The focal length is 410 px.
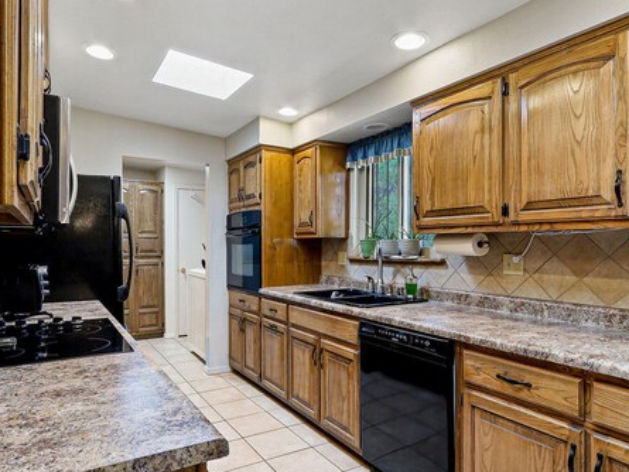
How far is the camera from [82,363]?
4.02 ft

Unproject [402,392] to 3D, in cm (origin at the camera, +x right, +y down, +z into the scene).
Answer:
(43, 77, 203)

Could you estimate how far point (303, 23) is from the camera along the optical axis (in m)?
2.08

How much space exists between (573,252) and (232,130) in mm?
2995

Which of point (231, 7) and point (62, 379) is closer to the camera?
point (62, 379)

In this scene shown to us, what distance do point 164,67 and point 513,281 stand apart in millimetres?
2528

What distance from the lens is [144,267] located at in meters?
5.09

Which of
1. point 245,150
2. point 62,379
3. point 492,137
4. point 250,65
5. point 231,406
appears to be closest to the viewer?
point 62,379

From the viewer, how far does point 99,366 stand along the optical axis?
120 centimetres

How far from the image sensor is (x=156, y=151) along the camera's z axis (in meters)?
3.78

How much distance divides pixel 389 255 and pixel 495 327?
1.08 meters

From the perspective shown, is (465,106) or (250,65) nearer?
(465,106)

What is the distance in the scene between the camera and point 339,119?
3.05 metres

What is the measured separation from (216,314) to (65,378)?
2899 millimetres

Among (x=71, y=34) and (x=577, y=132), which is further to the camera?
(x=71, y=34)

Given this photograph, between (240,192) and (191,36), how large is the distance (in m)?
1.74

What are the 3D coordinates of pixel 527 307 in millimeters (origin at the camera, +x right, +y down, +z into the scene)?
(1081, 363, 2112)

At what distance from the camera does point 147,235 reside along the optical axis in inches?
201

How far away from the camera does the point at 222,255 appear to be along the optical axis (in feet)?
13.0

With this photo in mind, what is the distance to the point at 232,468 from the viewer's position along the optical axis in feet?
7.41

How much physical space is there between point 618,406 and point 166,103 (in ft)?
10.9

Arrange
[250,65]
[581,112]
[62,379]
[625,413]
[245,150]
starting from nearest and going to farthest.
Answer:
[62,379], [625,413], [581,112], [250,65], [245,150]

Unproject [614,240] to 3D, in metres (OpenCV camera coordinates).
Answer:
(1.31, 0.02, 1.84)
